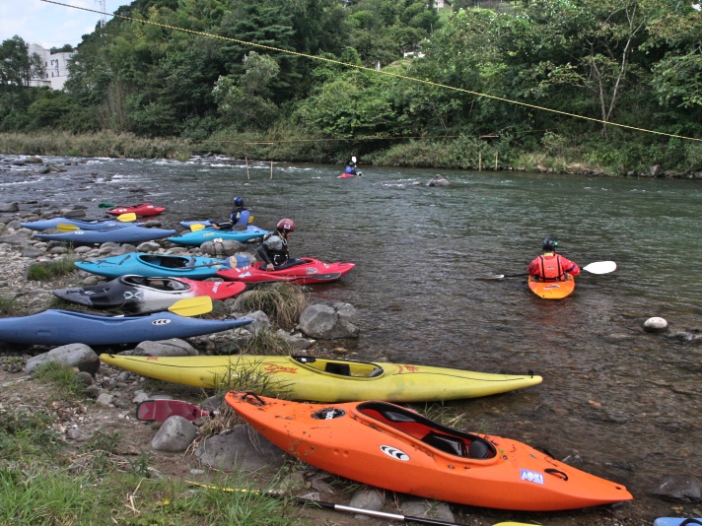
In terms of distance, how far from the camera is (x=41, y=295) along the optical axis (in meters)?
5.89

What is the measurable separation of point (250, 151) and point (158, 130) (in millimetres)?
11933

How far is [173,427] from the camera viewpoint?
3.15m

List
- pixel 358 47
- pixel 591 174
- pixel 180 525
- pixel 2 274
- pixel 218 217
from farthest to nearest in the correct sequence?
pixel 358 47 → pixel 591 174 → pixel 218 217 → pixel 2 274 → pixel 180 525

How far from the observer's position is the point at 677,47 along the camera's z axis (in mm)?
18783

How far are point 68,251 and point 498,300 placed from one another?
20.8ft

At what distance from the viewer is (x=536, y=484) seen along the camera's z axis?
2.81 m

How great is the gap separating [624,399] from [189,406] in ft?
10.6

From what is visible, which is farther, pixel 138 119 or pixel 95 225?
pixel 138 119

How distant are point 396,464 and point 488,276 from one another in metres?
4.89

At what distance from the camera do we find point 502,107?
2372 centimetres

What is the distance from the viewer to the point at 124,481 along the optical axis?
8.00 feet

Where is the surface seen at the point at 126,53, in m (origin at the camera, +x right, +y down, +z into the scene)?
(-18.34, -17.12, 43.80)

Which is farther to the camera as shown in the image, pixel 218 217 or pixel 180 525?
pixel 218 217

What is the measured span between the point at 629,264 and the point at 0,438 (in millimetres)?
7992

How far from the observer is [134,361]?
13.3 feet

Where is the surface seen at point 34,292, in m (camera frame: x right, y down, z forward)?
(-3.54, 0.32, 5.96)

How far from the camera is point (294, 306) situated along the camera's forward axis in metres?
5.77

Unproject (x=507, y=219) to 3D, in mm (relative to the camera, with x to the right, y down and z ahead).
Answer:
(3277, -921, 11334)

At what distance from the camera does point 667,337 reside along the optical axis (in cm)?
531

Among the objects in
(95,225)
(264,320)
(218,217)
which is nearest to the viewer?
(264,320)

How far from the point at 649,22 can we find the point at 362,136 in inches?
486
